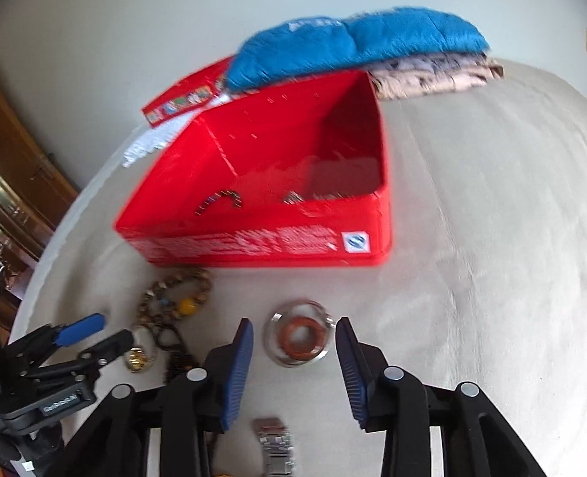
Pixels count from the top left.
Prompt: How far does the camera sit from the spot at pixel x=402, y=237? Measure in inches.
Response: approximately 7.5 in

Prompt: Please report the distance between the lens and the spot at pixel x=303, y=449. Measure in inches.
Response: approximately 4.7 in

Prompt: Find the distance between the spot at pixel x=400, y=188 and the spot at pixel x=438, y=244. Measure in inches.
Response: approximately 2.7 in

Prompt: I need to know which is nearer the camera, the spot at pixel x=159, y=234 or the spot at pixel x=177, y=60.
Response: the spot at pixel x=159, y=234

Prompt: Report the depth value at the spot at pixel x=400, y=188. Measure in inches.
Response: approximately 8.7 in

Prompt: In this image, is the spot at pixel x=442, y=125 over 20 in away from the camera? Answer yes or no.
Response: no

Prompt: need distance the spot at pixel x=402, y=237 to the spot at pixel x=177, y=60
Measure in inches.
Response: approximately 33.5 in

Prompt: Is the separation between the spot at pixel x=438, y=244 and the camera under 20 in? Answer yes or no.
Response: yes

